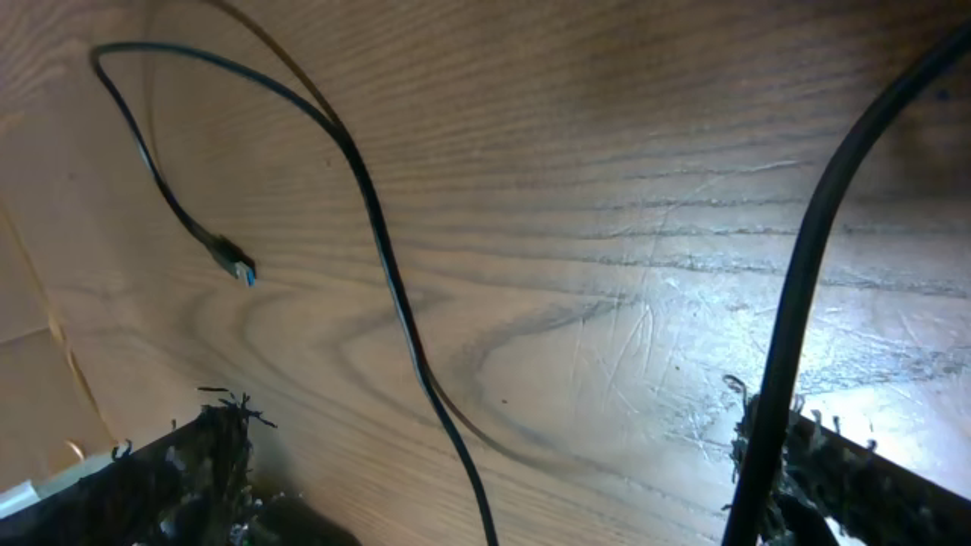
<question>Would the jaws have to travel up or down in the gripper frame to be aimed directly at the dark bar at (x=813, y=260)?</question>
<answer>up</answer>
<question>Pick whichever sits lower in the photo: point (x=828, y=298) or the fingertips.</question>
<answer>the fingertips</answer>
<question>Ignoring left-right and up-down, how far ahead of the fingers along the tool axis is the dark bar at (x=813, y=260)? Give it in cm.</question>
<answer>4.4 cm</answer>
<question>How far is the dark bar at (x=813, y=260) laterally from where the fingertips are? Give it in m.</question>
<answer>0.086 m to the right</answer>
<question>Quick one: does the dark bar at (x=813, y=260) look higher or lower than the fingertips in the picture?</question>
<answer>higher</answer>
